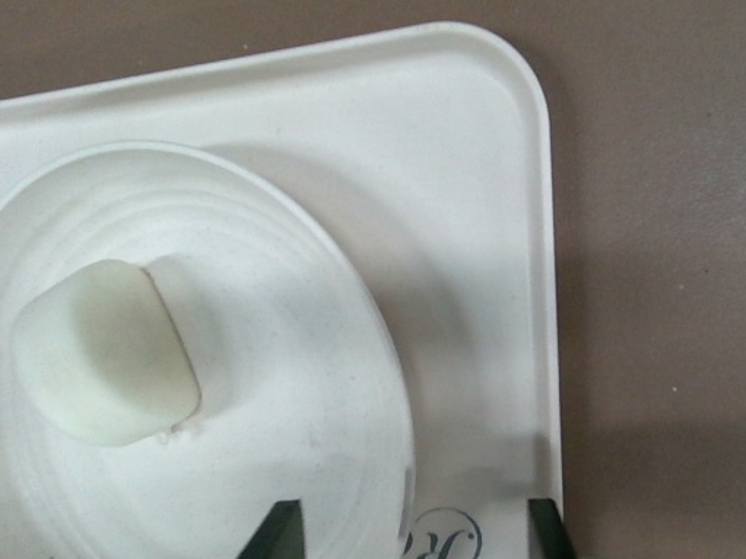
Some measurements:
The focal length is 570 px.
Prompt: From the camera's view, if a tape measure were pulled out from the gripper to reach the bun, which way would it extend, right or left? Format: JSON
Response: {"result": "left"}

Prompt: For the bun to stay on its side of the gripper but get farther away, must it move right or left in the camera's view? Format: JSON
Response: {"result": "left"}

